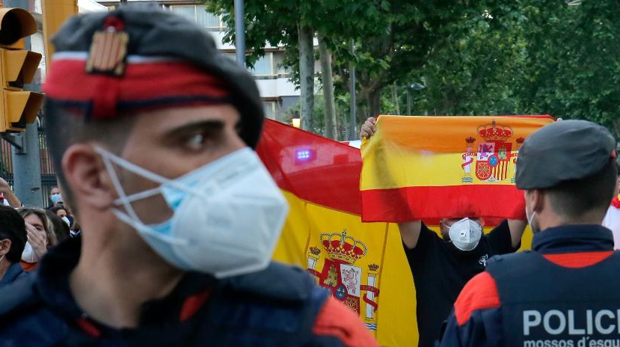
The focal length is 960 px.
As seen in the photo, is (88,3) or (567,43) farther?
(88,3)

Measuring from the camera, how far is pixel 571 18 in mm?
29495

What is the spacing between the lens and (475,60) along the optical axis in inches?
1469

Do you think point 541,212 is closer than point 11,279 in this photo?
Yes

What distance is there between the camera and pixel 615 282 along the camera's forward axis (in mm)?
2907

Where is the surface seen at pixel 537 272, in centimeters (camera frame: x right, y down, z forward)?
(68, 30, 293)

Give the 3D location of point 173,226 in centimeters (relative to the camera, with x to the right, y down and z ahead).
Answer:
(-23, 9, 160)

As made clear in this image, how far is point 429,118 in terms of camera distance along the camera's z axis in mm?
6289

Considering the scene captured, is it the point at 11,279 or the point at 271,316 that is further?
the point at 11,279

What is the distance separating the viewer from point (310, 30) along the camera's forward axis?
18.6 m

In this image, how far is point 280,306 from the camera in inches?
66.1

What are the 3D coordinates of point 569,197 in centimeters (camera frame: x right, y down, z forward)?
(79, 8, 299)

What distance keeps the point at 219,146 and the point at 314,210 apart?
15.3 feet

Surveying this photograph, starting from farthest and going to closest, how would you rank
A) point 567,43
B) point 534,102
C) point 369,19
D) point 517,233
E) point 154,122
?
1. point 534,102
2. point 567,43
3. point 369,19
4. point 517,233
5. point 154,122

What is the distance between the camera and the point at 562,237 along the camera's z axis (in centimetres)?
296

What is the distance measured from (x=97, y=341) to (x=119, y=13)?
559mm

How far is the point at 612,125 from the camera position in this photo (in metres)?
37.7

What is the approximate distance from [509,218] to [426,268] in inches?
37.5

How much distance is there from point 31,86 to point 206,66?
6968mm

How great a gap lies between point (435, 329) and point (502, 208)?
1139 mm

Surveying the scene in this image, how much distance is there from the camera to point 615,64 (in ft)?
95.3

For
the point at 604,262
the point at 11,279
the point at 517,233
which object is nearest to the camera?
the point at 604,262

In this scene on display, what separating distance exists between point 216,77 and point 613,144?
5.93 ft
